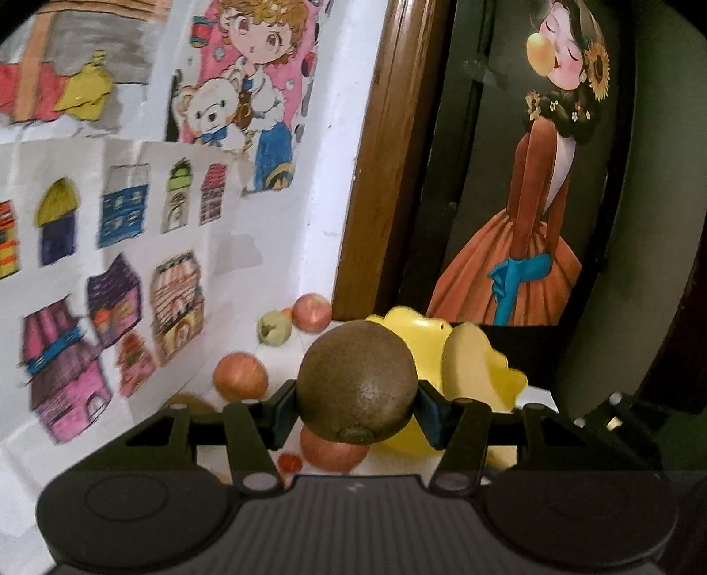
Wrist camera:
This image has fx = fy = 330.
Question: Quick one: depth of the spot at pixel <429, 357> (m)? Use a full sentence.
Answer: The spot at pixel <429, 357> appears at a camera distance of 0.455 m.

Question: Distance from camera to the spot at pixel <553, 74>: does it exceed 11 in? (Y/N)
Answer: Y

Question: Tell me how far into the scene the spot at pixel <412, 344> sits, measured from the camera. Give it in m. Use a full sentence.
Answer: In this image, the depth of the spot at pixel <412, 344> is roughly 0.453 m.

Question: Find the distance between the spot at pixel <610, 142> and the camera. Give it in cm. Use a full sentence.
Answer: In this image, the depth of the spot at pixel <610, 142> is roughly 76.2 cm.

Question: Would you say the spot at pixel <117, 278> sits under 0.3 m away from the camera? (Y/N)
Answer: Y

